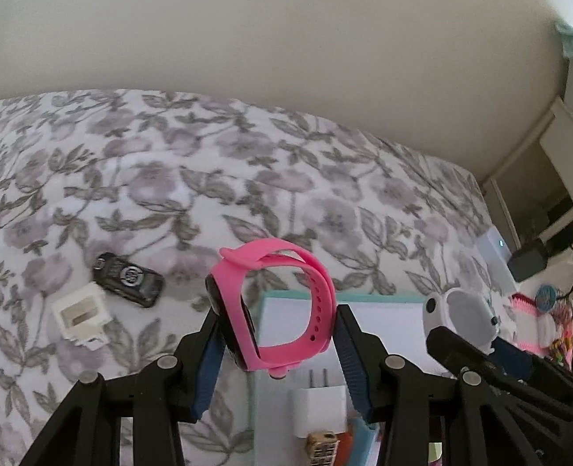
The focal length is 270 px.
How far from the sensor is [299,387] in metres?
0.21

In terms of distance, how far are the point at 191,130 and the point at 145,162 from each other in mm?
83

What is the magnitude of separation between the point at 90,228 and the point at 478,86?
25.26 inches

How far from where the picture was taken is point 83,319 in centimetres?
17.0

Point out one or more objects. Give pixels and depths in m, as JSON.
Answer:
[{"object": "white plug adapter", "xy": [317, 413], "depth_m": 0.174}, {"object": "dark toy car", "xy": [127, 279], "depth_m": 0.194}, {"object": "pink watch", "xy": [279, 305], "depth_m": 0.239}]

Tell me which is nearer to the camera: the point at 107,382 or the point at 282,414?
the point at 107,382

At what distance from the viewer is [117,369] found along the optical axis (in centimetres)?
17.6

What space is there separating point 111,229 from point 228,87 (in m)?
0.30

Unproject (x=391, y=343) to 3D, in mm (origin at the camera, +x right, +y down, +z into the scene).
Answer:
(108, 111, 245)

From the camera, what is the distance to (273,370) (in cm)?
10.9

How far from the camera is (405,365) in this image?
0.07m

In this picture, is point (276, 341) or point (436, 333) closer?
point (436, 333)

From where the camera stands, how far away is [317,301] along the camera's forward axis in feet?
0.38

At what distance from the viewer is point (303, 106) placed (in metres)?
0.42

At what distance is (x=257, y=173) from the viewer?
31.6 centimetres

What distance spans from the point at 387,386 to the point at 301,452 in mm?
176

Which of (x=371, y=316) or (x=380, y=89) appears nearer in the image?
(x=371, y=316)

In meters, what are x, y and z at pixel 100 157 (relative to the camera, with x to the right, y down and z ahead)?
(-0.236, -0.100, 0.278)
